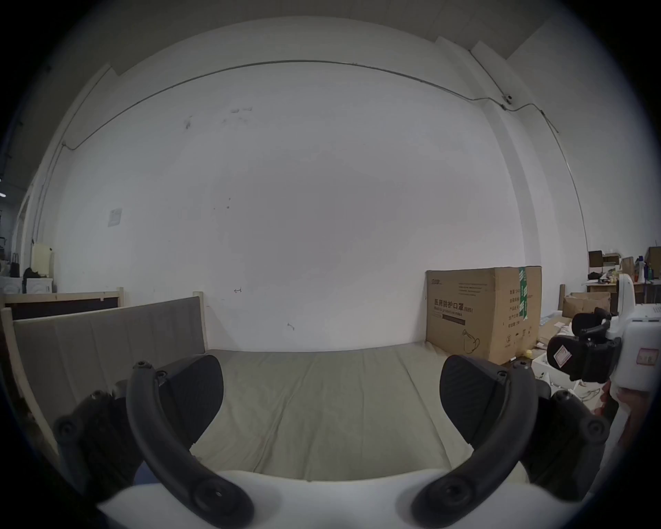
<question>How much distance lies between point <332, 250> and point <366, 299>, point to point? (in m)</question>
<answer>roughly 0.379 m</answer>
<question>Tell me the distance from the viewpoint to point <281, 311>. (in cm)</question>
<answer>Roughly 115.8 cm.</answer>
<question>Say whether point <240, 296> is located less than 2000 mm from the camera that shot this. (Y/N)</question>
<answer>Y.</answer>
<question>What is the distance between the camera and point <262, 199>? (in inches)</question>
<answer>About 46.6 in from the camera.</answer>
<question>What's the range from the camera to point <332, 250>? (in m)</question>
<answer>I'd estimate 1.213 m.</answer>
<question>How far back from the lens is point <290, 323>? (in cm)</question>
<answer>About 115.8 cm.</answer>
